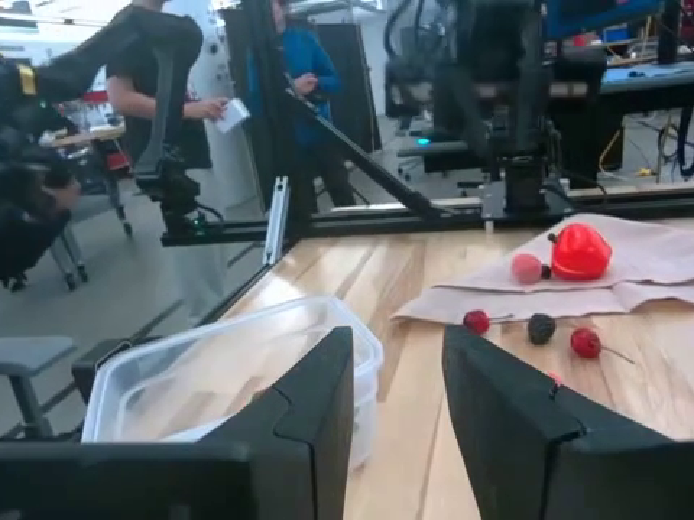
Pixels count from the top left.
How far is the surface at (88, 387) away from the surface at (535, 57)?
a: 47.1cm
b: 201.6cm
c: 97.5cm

a

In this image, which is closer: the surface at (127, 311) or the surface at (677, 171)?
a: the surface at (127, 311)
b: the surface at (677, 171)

b

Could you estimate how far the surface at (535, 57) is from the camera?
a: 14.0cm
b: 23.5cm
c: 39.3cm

c

